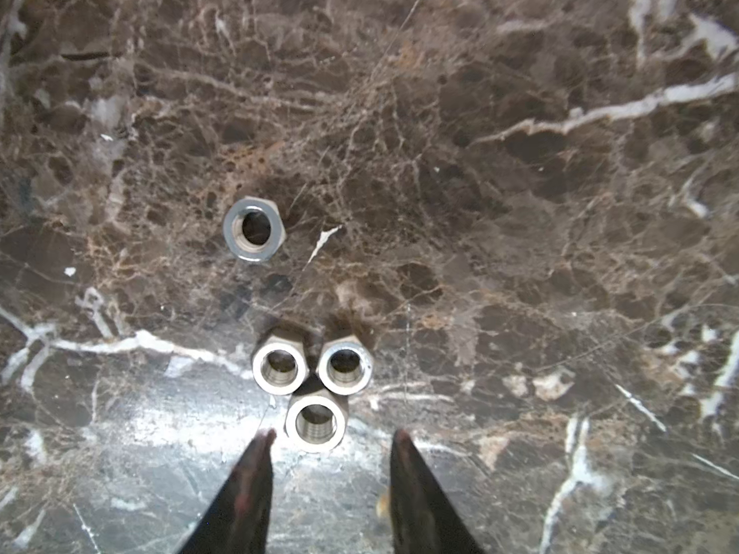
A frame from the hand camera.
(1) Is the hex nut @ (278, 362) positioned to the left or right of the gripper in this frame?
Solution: Left.
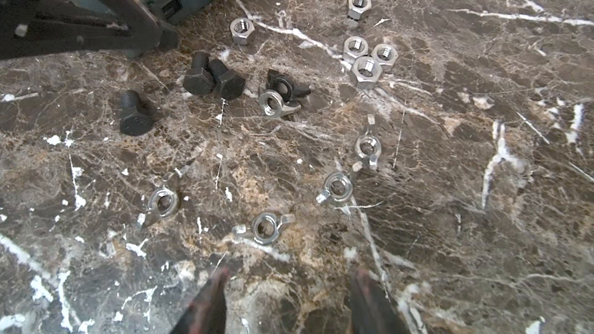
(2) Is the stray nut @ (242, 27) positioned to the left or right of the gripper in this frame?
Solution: Left.
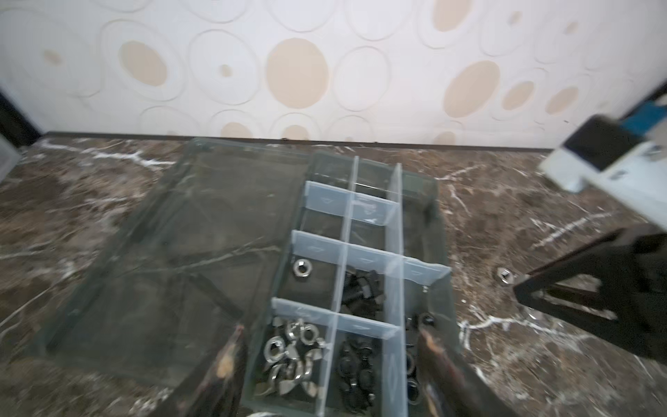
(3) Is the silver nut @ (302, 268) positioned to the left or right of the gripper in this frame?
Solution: Left.
